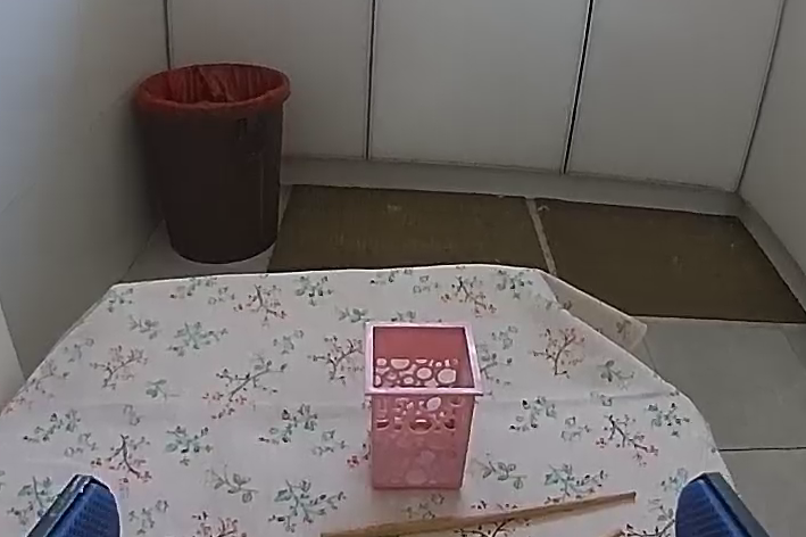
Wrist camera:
In the real world, the longest dimension of the pink basket at pixel 410,432 is about 11.9 cm.
The pink basket at pixel 410,432 is approximately 6.9 cm in width.
The pink basket at pixel 410,432 sits 46.5 cm from the camera.
The direct distance between the pink basket at pixel 410,432 and the light wooden chopstick at pixel 606,500 works out to 16.3 cm.
